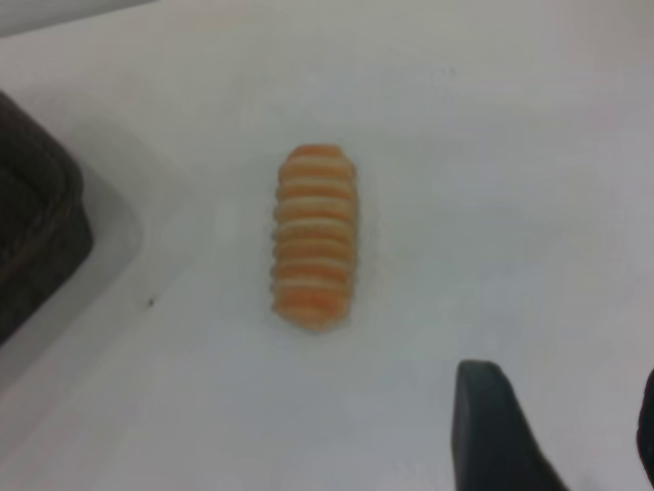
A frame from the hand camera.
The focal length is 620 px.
Operator: Width across the bread, please.
Robot: 62 millimeters.
Operator: Could you estimate how far the bread is from the camera?
Robot: 442 millimeters.
Operator: What's the depth to the basket?
Robot: 449 millimeters.
